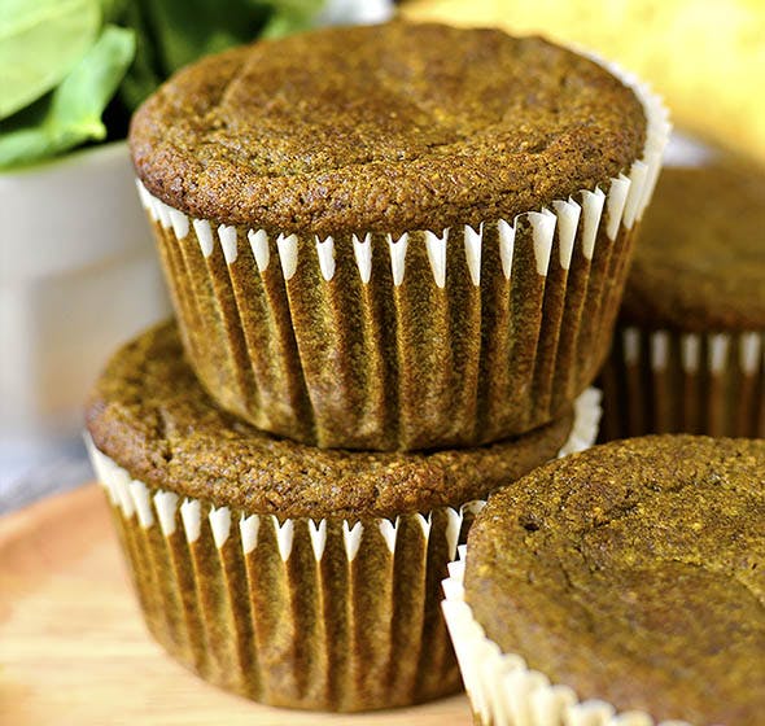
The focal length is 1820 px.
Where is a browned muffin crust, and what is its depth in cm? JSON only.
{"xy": [383, 131], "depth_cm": 23.7}
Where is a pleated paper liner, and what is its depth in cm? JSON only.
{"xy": [410, 315], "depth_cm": 23.4}
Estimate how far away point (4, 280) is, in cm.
29.4
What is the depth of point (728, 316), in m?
0.28
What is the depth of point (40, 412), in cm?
31.7
